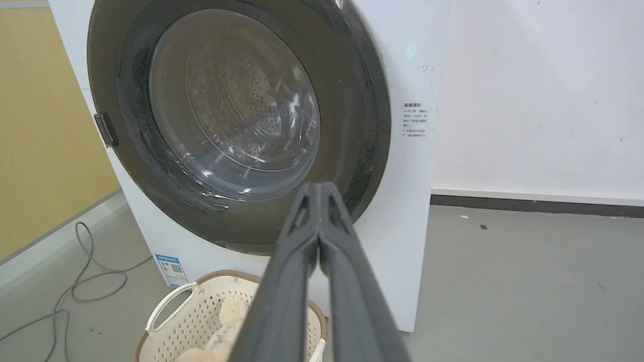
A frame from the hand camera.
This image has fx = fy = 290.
1. Tell which is farther away: the white washing machine at (408, 54) or the white wicker-style basket at (173, 311).
white wicker-style basket
2. Verify: point (374, 91) has smaller depth from the camera than point (455, 23).
yes
3. the depth at point (94, 49) (inches)? A rough figure will do. Just the number.
16
